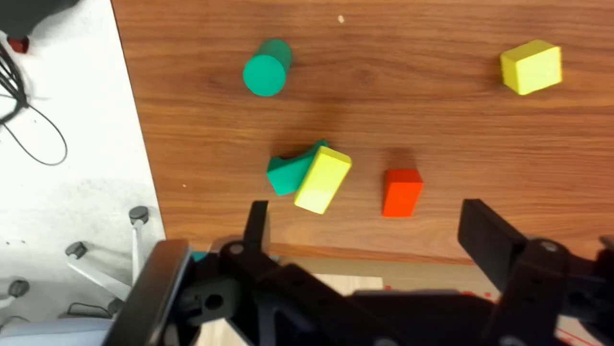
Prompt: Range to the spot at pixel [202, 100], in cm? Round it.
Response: 33 cm

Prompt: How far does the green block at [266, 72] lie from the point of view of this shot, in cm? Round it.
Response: 26 cm

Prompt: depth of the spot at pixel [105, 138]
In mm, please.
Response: 1286 mm

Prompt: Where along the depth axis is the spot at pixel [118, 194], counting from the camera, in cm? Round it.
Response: 141 cm

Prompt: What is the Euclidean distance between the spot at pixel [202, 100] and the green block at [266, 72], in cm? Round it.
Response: 10 cm

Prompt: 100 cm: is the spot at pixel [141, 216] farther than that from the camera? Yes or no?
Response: yes

